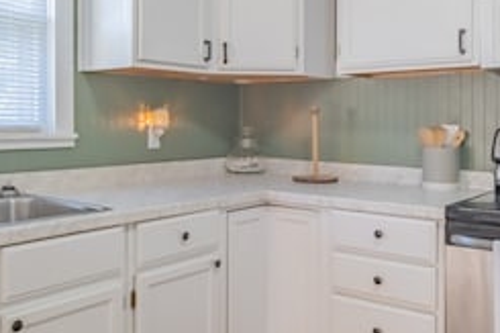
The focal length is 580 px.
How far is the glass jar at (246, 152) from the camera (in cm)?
341.6
